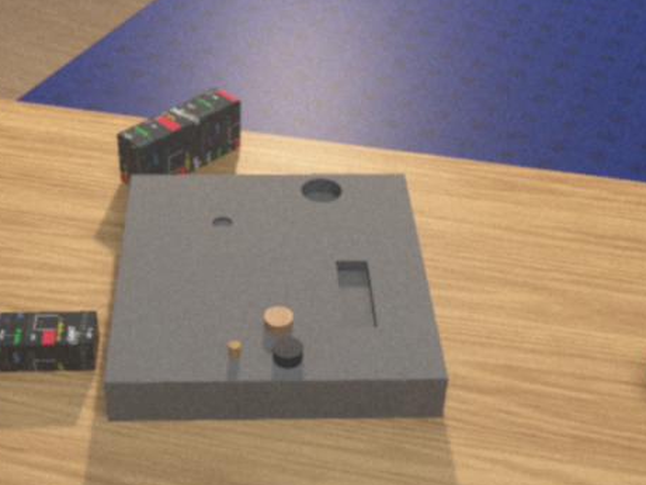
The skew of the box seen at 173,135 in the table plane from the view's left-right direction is 46°.
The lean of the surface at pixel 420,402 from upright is 0°.
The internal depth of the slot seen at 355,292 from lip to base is 1 cm.
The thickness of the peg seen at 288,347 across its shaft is 2 cm.
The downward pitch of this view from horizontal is 38°.
